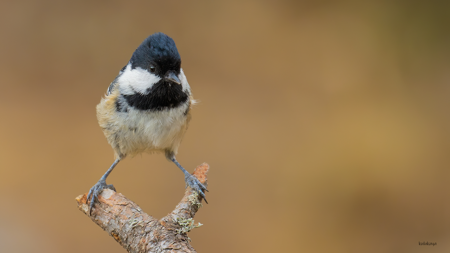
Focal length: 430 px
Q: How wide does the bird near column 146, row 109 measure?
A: About 43 millimetres.
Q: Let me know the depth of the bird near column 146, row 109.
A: About 199 millimetres.
